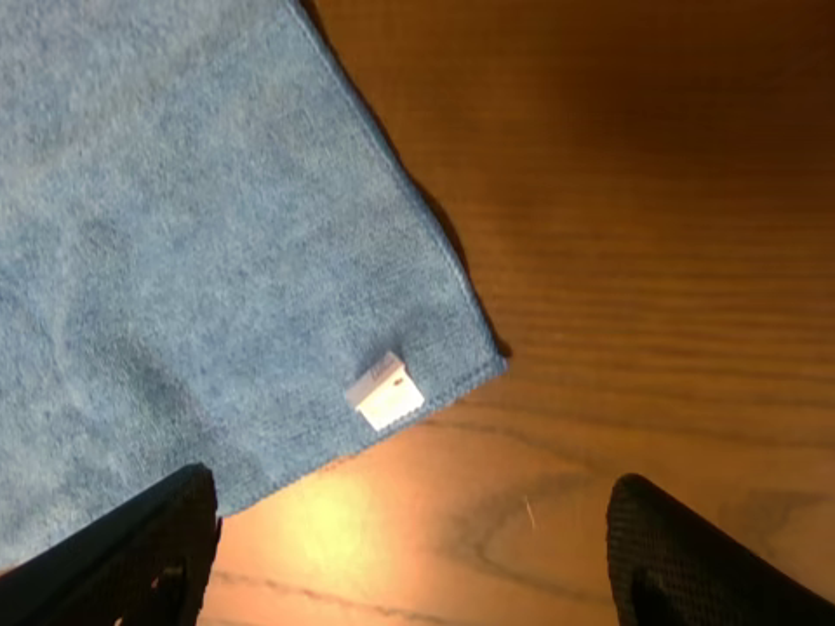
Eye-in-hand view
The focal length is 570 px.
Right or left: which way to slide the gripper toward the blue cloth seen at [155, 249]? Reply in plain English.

To grasp the blue cloth seen at [155, 249], the jaws have to slide left.

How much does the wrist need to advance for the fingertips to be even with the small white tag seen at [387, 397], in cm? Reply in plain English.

Only counting the approach direction, the small white tag seen at [387, 397] is forward of the fingertip plane by 9.9 cm.

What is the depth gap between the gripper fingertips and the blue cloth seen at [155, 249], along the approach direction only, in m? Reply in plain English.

For the fingertips to be even with the blue cloth seen at [155, 249], the arm must advance 0.121 m.

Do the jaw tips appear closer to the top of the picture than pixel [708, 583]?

Yes.

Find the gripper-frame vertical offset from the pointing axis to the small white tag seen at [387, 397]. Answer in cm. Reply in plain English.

The up/down offset of the small white tag seen at [387, 397] from the tool axis, in the end effector's frame, is 4.1 cm down.

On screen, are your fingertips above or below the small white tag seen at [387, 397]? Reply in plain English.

In the photo, the fingertips are below the small white tag seen at [387, 397].

